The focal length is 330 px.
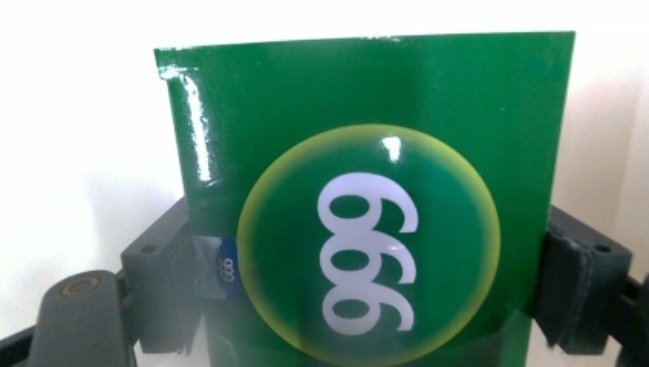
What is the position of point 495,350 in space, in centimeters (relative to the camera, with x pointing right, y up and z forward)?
(4.0, -3.9, 7.7)

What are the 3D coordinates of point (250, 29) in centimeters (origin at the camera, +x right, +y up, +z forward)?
(-3.3, 7.0, 15.1)

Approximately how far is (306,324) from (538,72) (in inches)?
2.75

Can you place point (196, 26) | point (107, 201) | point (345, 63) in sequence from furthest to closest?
point (107, 201) → point (196, 26) → point (345, 63)

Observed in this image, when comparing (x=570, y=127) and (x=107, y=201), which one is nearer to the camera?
(x=570, y=127)

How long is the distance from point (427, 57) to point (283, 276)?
0.05m

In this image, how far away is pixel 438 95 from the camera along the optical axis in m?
0.06

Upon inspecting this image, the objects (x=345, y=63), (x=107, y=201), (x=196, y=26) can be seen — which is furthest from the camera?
(x=107, y=201)

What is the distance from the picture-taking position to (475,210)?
0.224ft

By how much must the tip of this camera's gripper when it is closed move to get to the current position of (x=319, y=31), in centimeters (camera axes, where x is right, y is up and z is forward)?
(-1.1, 7.5, 3.7)

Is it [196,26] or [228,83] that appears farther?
[196,26]

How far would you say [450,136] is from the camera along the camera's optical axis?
65mm

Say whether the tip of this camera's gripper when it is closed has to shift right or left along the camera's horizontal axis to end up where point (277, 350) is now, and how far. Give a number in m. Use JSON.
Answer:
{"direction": "left", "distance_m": 0.019}

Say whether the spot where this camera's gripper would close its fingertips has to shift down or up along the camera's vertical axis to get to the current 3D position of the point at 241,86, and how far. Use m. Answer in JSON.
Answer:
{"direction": "up", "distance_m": 0.025}

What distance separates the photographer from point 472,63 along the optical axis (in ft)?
0.20

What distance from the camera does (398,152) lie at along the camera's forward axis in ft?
0.21

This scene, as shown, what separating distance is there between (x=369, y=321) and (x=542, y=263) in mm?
41

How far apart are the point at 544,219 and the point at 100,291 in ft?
0.30

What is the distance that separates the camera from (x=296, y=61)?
0.06 meters

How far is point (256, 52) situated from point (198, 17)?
110mm

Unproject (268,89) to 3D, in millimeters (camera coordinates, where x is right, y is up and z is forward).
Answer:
(-11, 18, 63)

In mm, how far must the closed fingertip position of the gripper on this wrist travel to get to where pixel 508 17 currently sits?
109

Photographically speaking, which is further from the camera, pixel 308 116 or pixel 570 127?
pixel 570 127

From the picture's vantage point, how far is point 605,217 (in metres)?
0.16

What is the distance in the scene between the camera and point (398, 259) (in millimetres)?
70

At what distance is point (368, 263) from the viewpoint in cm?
7.0
